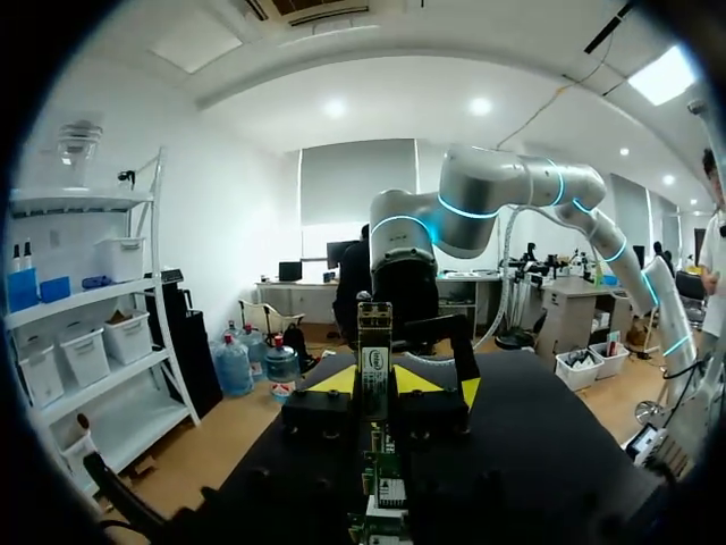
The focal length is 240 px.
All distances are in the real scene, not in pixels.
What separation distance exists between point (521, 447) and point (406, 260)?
390 mm

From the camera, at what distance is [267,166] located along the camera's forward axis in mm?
2707

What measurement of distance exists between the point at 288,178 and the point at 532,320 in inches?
140.13

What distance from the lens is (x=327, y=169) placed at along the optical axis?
3.000m

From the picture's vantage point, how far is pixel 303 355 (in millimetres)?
2059

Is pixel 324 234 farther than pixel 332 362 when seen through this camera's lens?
Yes

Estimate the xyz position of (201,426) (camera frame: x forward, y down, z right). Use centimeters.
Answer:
(103.7, 98.9, -115.1)

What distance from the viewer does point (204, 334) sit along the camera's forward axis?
1335mm

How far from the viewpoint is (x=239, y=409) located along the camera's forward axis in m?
1.332

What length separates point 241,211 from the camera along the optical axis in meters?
2.300

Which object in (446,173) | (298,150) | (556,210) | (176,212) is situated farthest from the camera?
(298,150)

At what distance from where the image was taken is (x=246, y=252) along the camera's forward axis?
7.999ft

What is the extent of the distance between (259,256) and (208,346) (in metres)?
1.554

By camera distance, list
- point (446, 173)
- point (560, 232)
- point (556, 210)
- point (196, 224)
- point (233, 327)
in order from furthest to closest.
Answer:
1. point (560, 232)
2. point (233, 327)
3. point (196, 224)
4. point (556, 210)
5. point (446, 173)

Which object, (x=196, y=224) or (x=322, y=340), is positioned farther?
(x=322, y=340)

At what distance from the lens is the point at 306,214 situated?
312.9 cm

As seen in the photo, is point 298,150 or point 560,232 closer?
point 560,232

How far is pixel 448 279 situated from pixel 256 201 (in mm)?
2446

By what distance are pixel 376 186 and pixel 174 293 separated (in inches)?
100.96

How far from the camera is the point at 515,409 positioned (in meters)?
0.392

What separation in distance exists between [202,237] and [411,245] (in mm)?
2206

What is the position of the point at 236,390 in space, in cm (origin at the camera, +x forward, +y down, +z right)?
(149.0, 87.9, -107.8)

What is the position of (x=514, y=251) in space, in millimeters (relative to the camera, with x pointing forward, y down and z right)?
(2700, -338, 1813)
